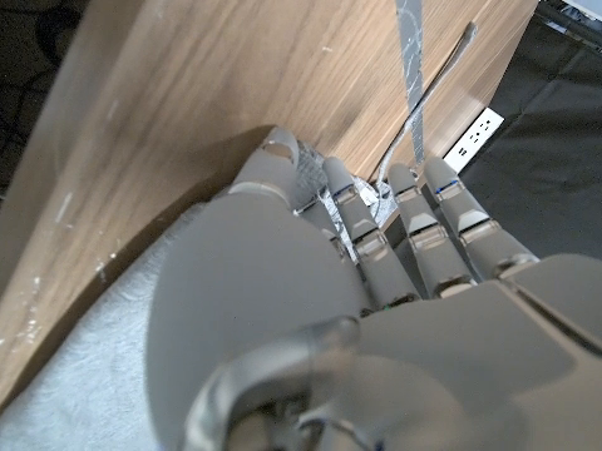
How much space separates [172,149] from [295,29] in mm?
59

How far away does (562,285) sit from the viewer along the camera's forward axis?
0.058 meters

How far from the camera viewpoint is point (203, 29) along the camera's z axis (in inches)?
3.28

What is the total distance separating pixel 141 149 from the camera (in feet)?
0.310

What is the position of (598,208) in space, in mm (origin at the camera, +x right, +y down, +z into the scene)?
(623, -32, 531)

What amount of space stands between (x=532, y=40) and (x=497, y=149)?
22.1 centimetres

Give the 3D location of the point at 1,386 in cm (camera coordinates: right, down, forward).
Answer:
(-12.1, 6.1, 12.2)

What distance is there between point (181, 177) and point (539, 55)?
812 millimetres

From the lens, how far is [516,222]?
60.3 cm

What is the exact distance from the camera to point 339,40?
0.401 feet

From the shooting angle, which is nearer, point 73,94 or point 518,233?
point 73,94

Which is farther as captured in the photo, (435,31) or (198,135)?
(435,31)

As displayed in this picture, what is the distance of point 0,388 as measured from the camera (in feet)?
0.400

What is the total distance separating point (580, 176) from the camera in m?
0.551

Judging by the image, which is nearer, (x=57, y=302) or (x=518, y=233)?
(x=57, y=302)

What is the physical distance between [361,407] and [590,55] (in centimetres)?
84.5

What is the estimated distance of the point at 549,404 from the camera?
0.044 m
